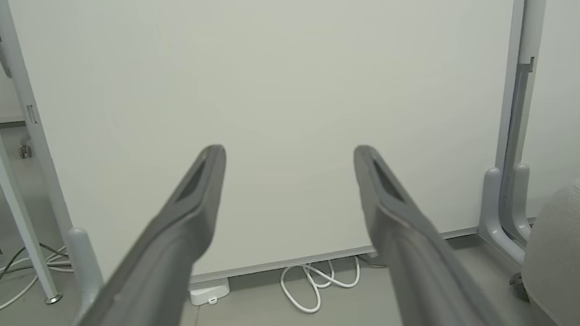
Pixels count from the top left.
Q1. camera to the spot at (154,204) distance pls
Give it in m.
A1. 0.729

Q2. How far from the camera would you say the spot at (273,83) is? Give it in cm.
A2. 65.8

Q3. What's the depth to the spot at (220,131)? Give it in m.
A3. 0.684

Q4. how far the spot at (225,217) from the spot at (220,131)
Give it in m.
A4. 0.199

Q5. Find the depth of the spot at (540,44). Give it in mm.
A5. 694

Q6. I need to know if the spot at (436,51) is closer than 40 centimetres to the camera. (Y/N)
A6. N.

